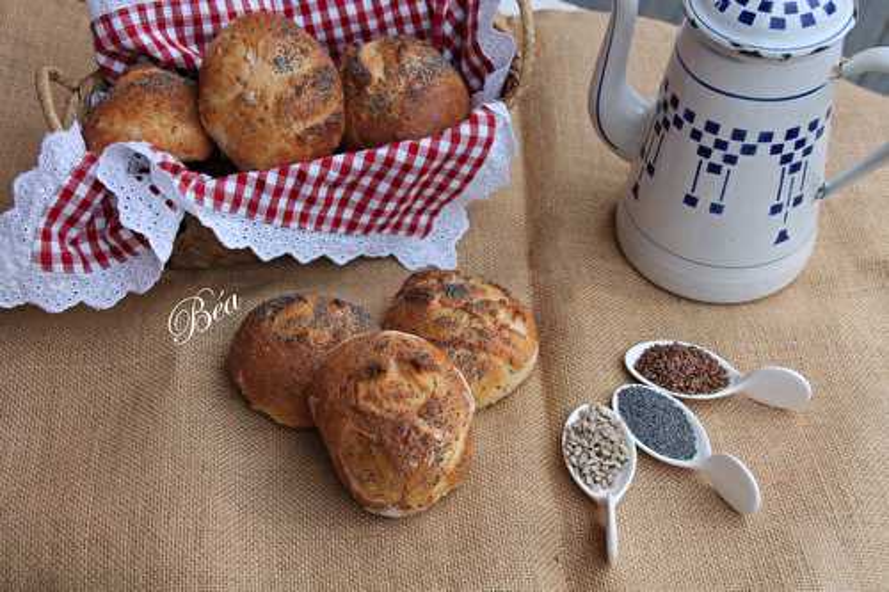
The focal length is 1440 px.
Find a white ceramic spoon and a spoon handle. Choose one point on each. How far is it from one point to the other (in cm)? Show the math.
White ceramic spoon: at (747, 384), depth: about 93.3 cm
Spoon handle: at (610, 528), depth: about 85.7 cm
Offset in the image plane: about 12.6 cm
Depth offset = 93.3 - 85.7 = 7.6 cm
Total distance = sqrt(offset in the image plane^2 + depth offset^2) = sqrt(12.6^2 + 7.6^2) = 14.7 cm
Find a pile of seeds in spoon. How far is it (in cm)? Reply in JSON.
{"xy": [683, 368], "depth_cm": 94.1}
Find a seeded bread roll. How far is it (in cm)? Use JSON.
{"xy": [393, 422], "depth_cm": 83.8}
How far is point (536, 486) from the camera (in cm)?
89.3
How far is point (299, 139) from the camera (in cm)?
92.6
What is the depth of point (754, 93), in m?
0.864
